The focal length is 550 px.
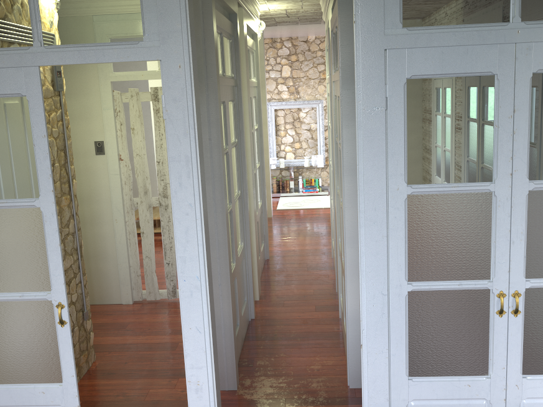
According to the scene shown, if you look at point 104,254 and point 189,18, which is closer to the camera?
point 189,18

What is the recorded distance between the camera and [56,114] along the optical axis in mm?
3854

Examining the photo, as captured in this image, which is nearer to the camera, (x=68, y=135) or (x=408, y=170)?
(x=408, y=170)

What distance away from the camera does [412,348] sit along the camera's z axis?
8.09ft

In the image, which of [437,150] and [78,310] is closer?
[437,150]

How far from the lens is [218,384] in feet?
8.65

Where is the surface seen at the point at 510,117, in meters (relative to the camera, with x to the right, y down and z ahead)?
(0.97, -0.35, 2.21)

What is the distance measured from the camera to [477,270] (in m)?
2.37

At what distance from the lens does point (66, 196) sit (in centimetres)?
396

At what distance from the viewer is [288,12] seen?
271 inches

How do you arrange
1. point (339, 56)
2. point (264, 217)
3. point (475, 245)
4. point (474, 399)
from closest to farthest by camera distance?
point (475, 245), point (474, 399), point (339, 56), point (264, 217)

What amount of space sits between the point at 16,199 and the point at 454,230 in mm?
1913

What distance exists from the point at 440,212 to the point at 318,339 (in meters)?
2.49

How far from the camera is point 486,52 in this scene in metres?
2.17

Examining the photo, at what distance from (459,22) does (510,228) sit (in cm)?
88

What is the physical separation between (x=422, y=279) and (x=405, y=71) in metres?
0.89

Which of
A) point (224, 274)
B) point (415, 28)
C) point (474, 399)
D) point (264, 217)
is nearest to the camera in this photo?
point (415, 28)

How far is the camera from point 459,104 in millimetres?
2233

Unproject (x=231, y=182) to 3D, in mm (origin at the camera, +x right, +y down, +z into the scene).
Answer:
(-302, -161, 4189)

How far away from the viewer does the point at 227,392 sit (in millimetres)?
3845

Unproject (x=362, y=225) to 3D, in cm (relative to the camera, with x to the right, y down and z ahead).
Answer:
(39, 10, 235)

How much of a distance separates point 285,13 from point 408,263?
214 inches

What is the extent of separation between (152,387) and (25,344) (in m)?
1.55
